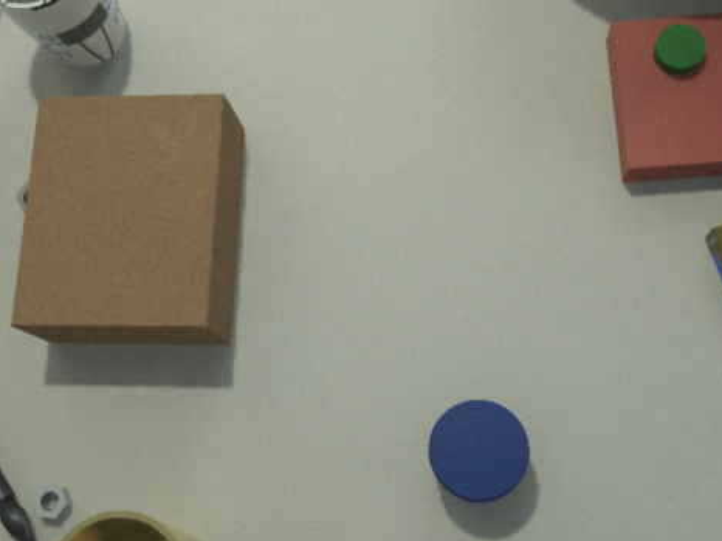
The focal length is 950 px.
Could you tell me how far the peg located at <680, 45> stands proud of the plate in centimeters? 0.9 cm
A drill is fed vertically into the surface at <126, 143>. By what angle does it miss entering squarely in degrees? 0°
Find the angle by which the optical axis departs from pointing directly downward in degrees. 16°
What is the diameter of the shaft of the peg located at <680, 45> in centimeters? 2.5 cm
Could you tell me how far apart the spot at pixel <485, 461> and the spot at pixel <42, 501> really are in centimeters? 23.5 cm
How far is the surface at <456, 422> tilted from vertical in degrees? 90°
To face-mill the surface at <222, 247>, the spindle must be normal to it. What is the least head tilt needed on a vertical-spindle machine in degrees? 90°
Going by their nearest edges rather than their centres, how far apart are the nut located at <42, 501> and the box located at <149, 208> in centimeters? 7.7 cm
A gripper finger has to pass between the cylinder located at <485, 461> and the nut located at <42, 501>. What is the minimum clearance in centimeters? 19.2 cm
